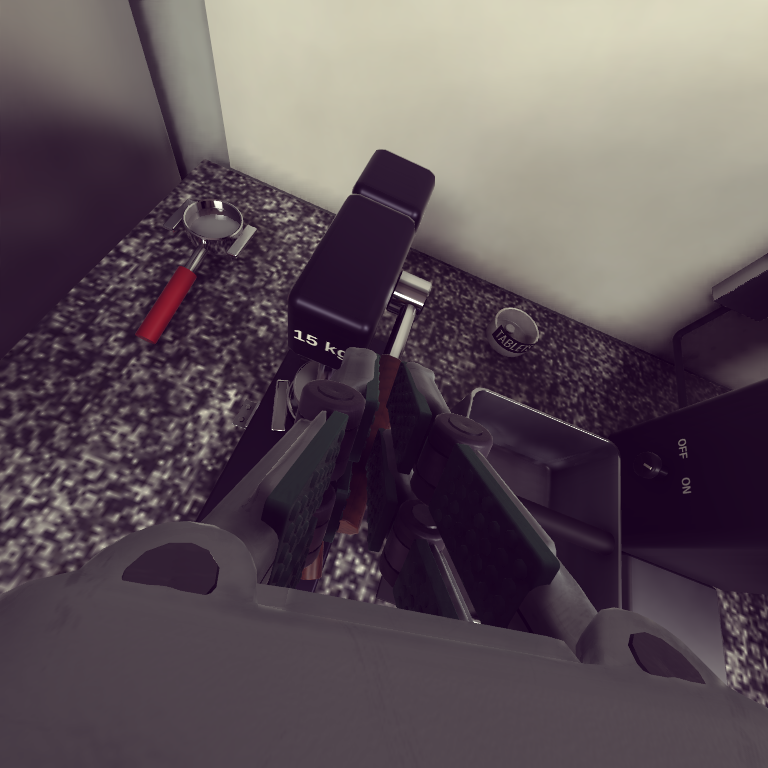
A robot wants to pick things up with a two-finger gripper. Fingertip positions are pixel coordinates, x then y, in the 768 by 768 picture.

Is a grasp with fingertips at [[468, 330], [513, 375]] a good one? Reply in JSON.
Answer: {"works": false, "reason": "slips"}

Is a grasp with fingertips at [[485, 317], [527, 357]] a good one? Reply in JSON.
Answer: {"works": true}

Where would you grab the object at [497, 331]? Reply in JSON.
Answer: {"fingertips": [[486, 315], [530, 356]]}

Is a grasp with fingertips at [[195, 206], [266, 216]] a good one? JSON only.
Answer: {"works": false, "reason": "slips"}

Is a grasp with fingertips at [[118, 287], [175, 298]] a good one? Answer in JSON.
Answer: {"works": false, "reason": "finger_hits_object"}

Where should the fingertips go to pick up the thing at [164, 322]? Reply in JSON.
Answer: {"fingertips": [[179, 245], [255, 260]]}

